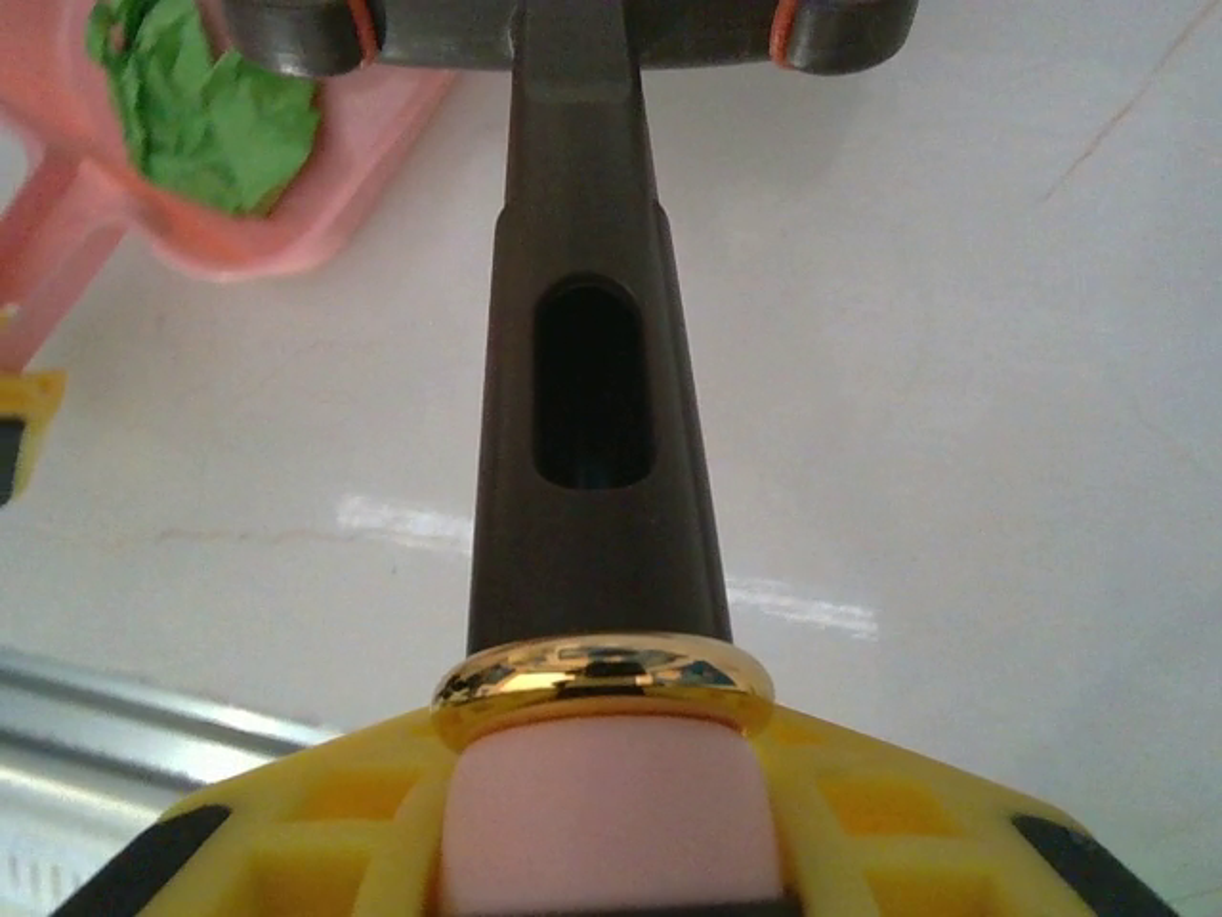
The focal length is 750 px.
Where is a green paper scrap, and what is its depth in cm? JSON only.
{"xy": [218, 132], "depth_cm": 22.0}
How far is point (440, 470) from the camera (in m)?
0.248
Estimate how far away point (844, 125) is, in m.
0.201
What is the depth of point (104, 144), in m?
0.243
